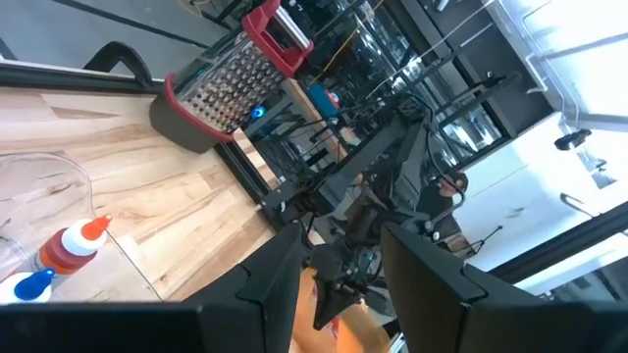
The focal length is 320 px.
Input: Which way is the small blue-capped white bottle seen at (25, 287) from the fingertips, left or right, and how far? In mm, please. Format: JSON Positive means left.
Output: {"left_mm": 194}
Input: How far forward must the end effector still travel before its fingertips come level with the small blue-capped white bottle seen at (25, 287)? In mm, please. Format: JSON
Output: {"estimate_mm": 66}
